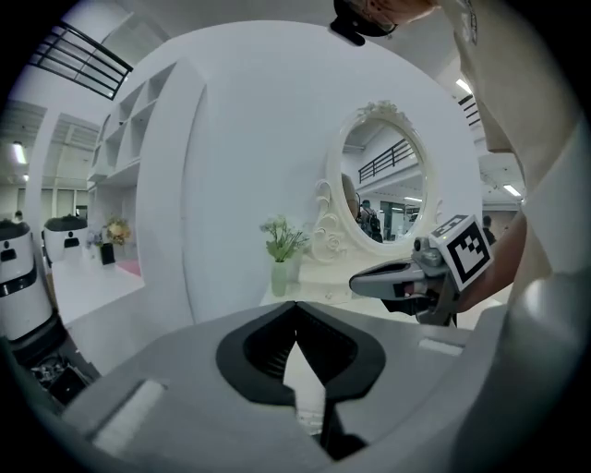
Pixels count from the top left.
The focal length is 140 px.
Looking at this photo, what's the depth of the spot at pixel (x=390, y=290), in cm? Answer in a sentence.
From the lens, the spot at pixel (x=390, y=290) is about 16.2 cm away.
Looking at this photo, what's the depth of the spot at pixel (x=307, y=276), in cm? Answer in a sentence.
From the lens, the spot at pixel (x=307, y=276) is about 44.2 cm away.
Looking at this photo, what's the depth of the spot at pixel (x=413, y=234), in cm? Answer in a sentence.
From the lens, the spot at pixel (x=413, y=234) is about 51.7 cm away.
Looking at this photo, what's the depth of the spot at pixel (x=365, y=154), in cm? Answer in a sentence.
From the lens, the spot at pixel (x=365, y=154) is about 57.3 cm away.
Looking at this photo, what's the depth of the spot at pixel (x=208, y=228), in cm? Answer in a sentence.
From the lens, the spot at pixel (x=208, y=228) is about 61.1 cm away.
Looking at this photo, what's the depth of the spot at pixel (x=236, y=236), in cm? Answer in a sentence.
From the lens, the spot at pixel (x=236, y=236) is about 60.8 cm away.
